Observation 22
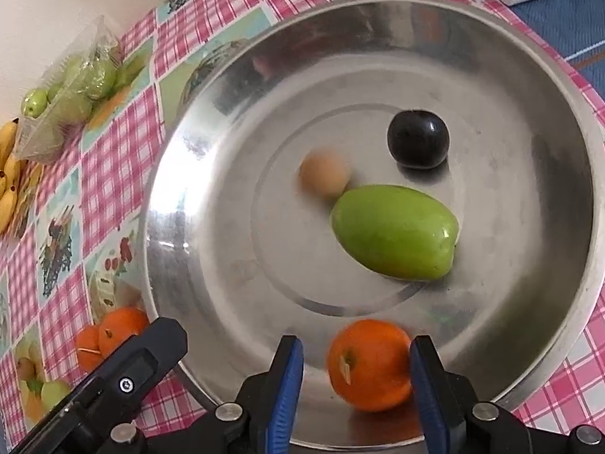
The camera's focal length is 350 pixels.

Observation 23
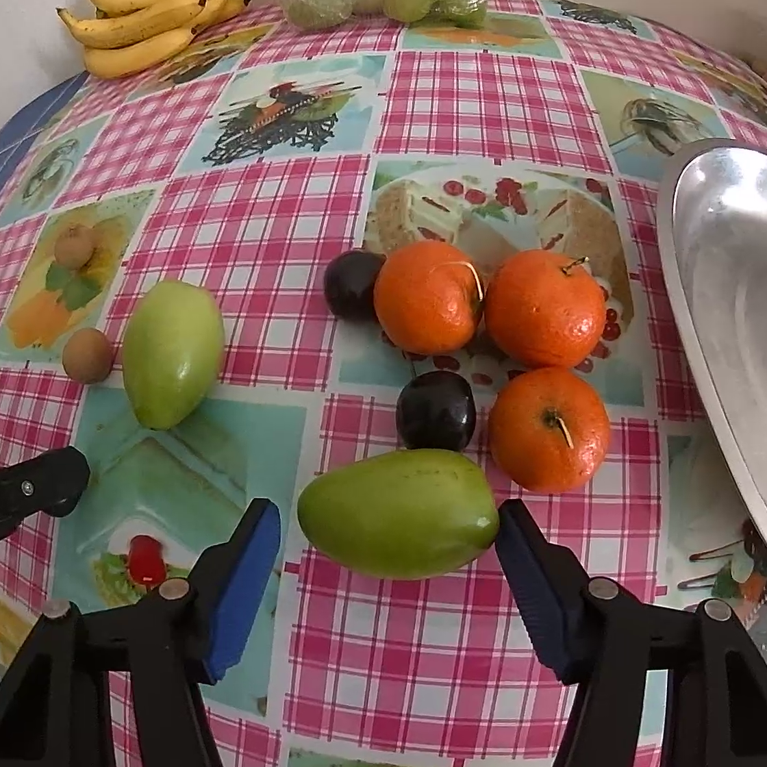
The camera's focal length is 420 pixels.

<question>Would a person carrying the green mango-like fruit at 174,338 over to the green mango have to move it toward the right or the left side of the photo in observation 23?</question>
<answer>Right</answer>
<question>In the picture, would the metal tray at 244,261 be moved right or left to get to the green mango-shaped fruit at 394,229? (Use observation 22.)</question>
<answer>Right</answer>
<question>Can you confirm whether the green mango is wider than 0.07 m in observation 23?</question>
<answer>No</answer>
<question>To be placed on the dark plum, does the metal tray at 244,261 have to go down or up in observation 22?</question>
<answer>Up</answer>
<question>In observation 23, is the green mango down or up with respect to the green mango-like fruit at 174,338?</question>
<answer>Down</answer>
